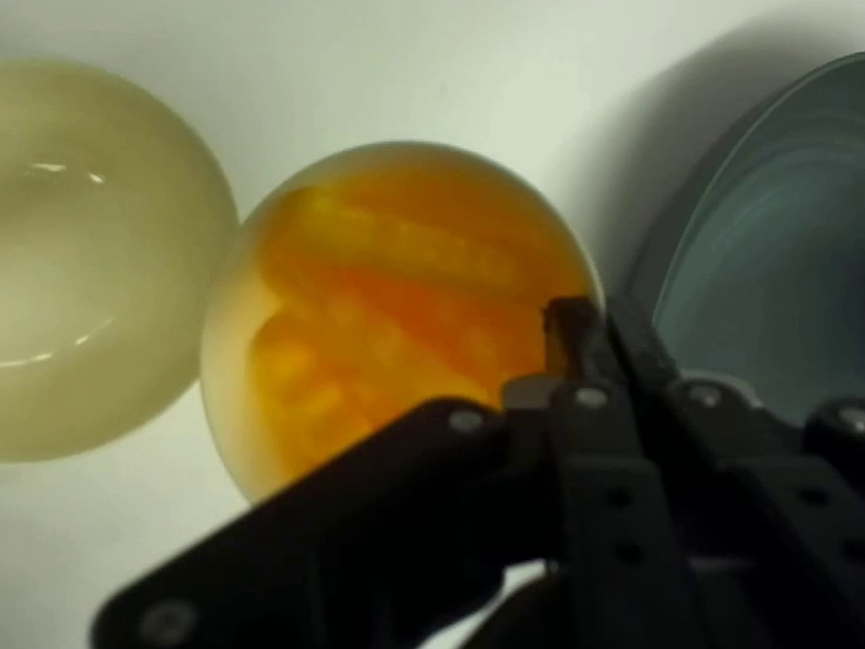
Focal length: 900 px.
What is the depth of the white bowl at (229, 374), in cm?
17.1
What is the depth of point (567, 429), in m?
0.119
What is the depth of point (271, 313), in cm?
16.5
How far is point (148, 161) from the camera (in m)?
0.204
